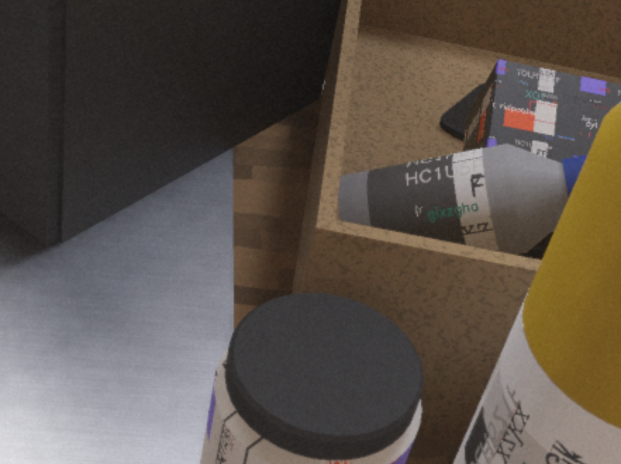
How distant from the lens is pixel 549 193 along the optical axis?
0.510 meters

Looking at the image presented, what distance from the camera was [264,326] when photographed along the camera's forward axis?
0.431 metres

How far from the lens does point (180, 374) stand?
530 mm

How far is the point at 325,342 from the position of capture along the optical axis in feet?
1.412

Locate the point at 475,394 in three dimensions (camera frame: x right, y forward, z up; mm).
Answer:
(79, 503, -78)

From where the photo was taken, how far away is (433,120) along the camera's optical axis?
738 mm

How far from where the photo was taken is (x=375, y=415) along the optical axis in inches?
15.96

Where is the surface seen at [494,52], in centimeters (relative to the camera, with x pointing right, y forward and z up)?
(14.4, 82.6, 14.0)

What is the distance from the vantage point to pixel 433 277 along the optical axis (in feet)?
1.503

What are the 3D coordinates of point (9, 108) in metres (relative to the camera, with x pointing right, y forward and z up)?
(-0.154, 0.545, 0.063)

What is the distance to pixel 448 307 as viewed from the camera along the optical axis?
1.537 feet

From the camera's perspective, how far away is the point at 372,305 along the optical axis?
47.2 centimetres
